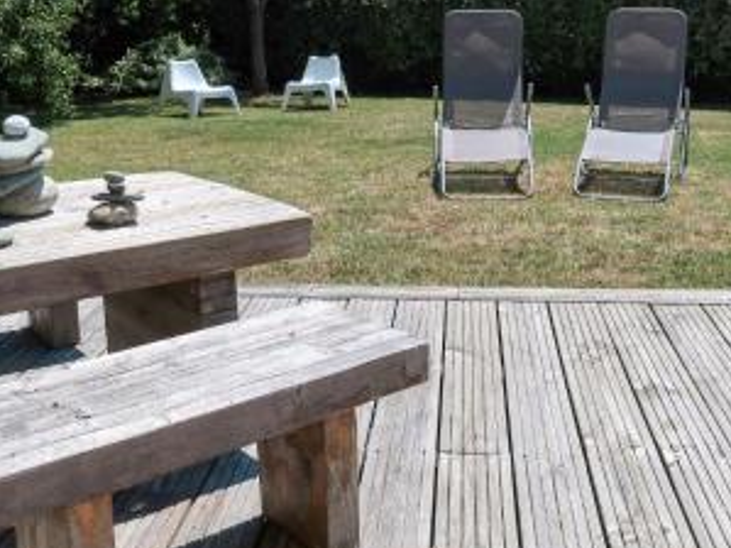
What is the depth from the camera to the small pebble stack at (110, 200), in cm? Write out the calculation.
Edge pixels: (113, 171), (113, 228)
True size across the line of sight ≈ 16.3 cm
Size in the image = 228 - 171 = 57 px
Focal length ≈ 950 px
Distance = focal length * true size / size in the image = 950 * 16.3 / 57 = 271.7 cm
